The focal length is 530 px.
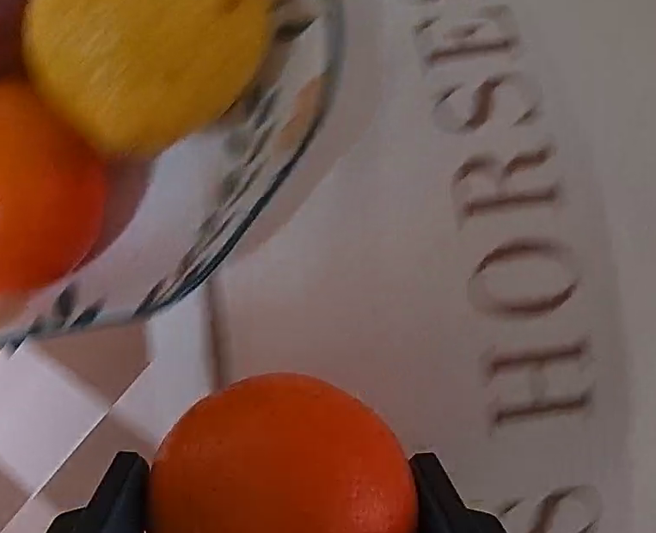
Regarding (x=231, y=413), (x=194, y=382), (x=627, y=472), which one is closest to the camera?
(x=231, y=413)

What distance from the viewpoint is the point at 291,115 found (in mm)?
128

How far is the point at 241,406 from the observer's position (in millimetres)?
100

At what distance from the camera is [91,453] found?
0.154 metres

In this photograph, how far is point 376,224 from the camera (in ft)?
0.471

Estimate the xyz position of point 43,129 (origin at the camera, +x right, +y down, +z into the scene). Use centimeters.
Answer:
(-7.0, -3.7, 11.7)

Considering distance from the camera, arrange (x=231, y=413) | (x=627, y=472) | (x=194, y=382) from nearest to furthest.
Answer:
1. (x=231, y=413)
2. (x=627, y=472)
3. (x=194, y=382)

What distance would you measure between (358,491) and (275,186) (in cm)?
6.8

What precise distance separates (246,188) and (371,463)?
7.3 cm

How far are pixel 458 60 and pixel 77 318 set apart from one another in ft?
0.422

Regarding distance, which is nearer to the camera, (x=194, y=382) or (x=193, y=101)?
(x=193, y=101)

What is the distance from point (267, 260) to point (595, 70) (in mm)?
113

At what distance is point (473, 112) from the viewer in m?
0.141

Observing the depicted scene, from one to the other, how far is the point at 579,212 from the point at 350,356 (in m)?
0.074

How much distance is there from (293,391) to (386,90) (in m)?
0.091

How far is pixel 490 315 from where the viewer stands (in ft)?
0.439

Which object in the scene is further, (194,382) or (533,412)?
(194,382)

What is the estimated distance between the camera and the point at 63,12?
9.8 cm

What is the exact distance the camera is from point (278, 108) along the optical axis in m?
0.134

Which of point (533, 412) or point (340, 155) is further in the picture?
point (340, 155)

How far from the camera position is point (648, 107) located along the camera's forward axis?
0.428ft

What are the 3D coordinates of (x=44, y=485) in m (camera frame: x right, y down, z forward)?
(-0.100, 0.076, 0.157)

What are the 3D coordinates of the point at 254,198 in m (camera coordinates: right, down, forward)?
(-0.017, -0.016, 0.122)
